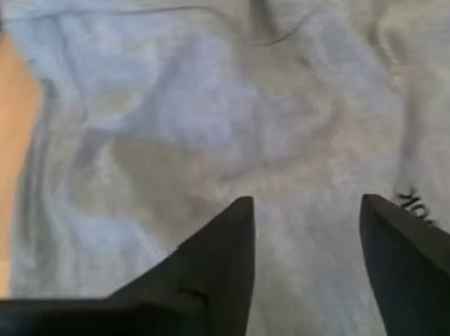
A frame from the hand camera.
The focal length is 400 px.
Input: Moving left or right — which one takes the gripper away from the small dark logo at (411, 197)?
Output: left
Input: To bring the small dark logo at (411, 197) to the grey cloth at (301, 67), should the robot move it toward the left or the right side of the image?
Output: left
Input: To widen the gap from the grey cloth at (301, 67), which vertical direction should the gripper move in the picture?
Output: down
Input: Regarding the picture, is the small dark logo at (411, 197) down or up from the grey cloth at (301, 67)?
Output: down
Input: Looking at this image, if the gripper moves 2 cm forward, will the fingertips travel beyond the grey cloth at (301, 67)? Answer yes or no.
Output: No
